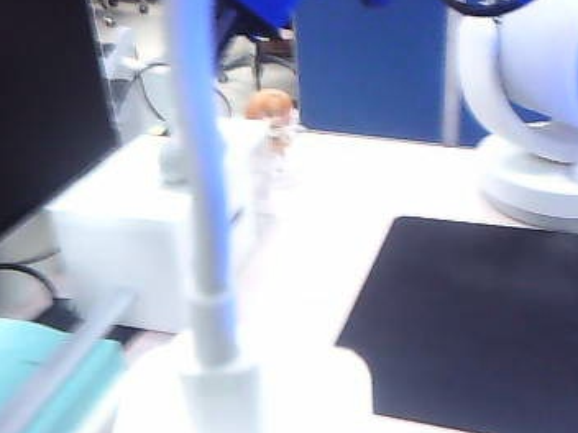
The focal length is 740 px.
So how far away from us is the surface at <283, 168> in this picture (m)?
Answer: ~1.003 meters
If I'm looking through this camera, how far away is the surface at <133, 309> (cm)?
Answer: ~69.3 centimeters
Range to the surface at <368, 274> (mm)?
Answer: ~753 millimeters
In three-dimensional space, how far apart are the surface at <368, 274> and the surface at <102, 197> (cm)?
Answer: ~27.0 centimeters
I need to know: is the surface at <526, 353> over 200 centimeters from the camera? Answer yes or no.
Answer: no
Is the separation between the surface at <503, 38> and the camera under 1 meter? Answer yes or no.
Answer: yes
